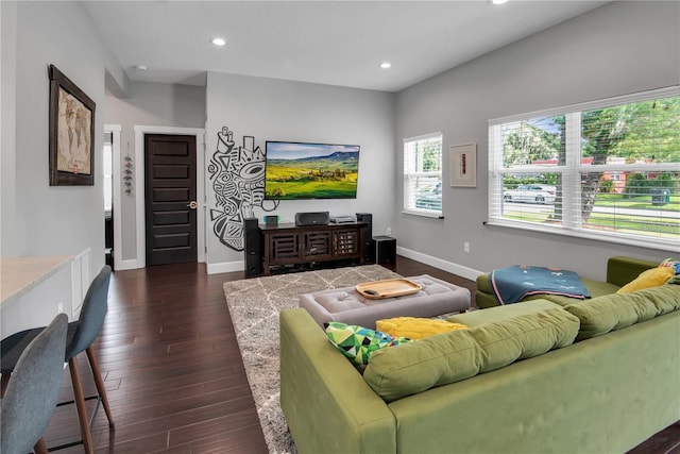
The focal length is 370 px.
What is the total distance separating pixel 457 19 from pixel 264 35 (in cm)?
194

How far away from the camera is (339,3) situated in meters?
3.20

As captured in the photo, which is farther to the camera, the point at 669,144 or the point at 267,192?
the point at 267,192

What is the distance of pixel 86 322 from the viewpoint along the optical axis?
1.60 m

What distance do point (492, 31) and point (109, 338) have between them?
4566mm

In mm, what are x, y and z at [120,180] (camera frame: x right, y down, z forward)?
(-3241, -691, 5449)

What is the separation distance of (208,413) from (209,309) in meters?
1.77

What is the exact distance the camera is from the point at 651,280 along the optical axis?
7.46ft

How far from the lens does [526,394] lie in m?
1.24

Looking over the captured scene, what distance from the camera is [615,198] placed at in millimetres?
3287

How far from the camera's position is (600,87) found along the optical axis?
10.8 feet

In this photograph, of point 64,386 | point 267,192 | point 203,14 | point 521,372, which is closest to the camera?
point 521,372

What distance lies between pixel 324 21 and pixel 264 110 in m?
2.13

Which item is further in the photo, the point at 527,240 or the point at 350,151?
the point at 350,151

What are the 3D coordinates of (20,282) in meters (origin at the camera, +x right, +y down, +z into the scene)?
(-1.22, 0.21, 1.41)

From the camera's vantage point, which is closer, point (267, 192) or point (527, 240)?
point (527, 240)

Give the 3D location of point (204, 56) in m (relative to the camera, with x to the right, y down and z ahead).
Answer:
(-1.64, -2.06, 4.48)

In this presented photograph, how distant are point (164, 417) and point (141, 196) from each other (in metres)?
4.34

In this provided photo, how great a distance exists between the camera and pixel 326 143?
5.84 meters

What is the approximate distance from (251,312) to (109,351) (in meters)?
1.18

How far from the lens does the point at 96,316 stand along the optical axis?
167 cm

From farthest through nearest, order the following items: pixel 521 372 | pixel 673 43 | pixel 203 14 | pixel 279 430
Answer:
1. pixel 203 14
2. pixel 673 43
3. pixel 279 430
4. pixel 521 372

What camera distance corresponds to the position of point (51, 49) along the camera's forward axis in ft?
8.34
